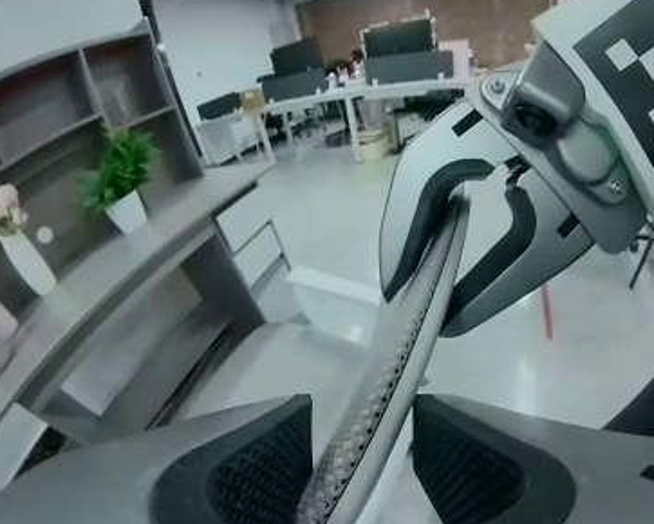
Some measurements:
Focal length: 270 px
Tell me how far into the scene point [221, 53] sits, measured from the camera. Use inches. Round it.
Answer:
roughly 141 in
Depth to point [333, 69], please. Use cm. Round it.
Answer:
roughly 254 cm
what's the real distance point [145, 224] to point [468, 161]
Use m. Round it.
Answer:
roughly 0.86 m
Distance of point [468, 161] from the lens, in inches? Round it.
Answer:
roughly 4 in
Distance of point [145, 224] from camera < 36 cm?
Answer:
nope
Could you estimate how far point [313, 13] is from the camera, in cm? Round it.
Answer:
roughly 430 cm
